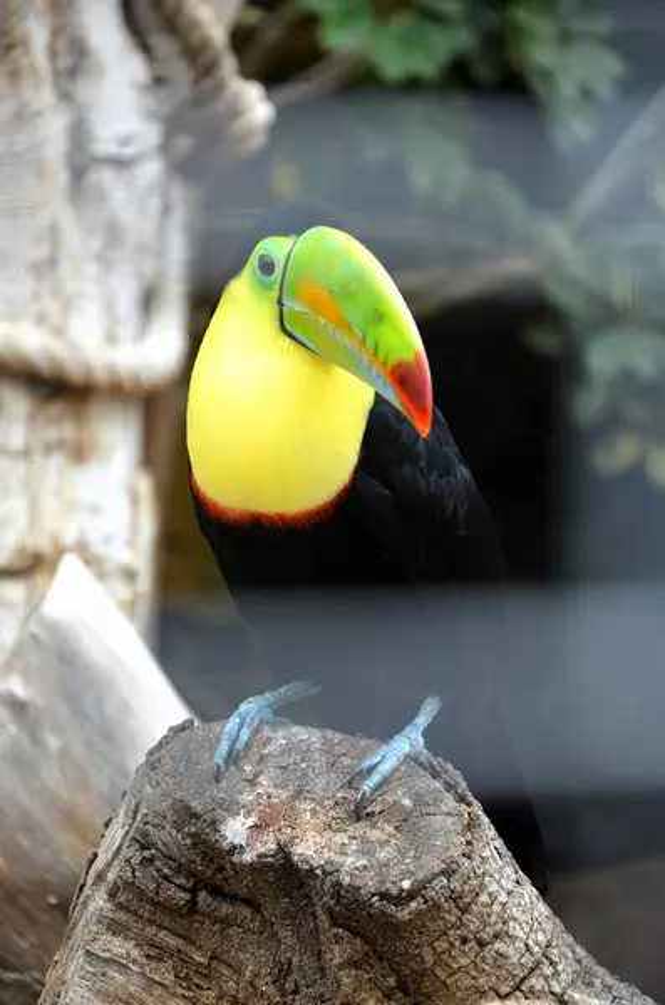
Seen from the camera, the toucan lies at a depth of 125cm.
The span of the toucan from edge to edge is 15cm.
